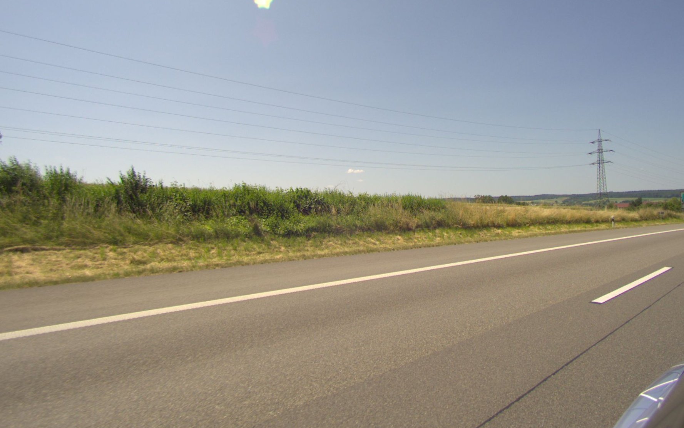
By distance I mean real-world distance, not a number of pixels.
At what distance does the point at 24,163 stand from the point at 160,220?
4.08m

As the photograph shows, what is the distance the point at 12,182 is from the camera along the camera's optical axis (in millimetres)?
11327

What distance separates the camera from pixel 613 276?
852 centimetres

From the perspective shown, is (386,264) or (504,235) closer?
(386,264)

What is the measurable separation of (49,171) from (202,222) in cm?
488

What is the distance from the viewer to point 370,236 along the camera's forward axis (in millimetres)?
17748

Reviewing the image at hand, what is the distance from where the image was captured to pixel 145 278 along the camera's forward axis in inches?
332

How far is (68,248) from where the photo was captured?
1067 cm

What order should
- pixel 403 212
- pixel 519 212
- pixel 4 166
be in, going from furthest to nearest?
1. pixel 519 212
2. pixel 403 212
3. pixel 4 166

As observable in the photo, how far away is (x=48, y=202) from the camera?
11707mm

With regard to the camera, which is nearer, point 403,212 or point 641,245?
point 641,245

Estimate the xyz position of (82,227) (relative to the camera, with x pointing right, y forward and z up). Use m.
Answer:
(-7.62, 11.31, -0.36)

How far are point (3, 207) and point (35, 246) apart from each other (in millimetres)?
1747

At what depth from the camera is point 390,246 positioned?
14.8 meters

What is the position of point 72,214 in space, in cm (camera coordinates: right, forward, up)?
(-810, 1160, 1)

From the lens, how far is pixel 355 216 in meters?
19.0

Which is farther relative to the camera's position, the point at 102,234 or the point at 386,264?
the point at 102,234

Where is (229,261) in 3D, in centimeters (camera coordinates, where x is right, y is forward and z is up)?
(-314, 1071, -127)

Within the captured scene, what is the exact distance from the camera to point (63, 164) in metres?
12.6

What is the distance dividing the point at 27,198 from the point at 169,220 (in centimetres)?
383

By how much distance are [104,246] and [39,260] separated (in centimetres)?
162

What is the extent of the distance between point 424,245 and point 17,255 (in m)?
13.1

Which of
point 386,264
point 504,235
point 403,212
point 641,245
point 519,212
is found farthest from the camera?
point 519,212
